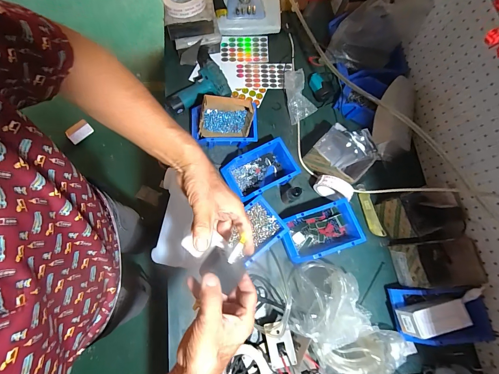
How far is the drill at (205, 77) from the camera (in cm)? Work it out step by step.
Edges: (165, 103), (227, 81)
Real size ≈ 20.4 cm
Size in the image = √((227 − 165)² + (103 − 81)²) = 66 px
Focal length ≈ 270 px
Distance = focal length × real size / size in the image = 270 × 20.4 / 66 = 83.5 cm
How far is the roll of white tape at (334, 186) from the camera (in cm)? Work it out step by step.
Edges: (314, 183), (354, 191)
Real size ≈ 11.1 cm
Size in the image = √((354 − 314)² + (191 − 183)²) = 41 px
Distance = focal length × real size / size in the image = 270 × 11.1 / 41 = 73.1 cm
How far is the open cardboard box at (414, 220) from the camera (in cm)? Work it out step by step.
Edges: (378, 219), (465, 213)
Real size ≈ 22.5 cm
Size in the image = √((465 − 378)² + (219 − 213)²) = 87 px
Distance = focal length × real size / size in the image = 270 × 22.5 / 87 = 69.8 cm
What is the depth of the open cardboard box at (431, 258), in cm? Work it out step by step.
Edges: (394, 270), (481, 260)
Real size ≈ 21.5 cm
Size in the image = √((481 − 394)² + (270 − 260)²) = 88 px
Distance = focal length × real size / size in the image = 270 × 21.5 / 88 = 66.0 cm
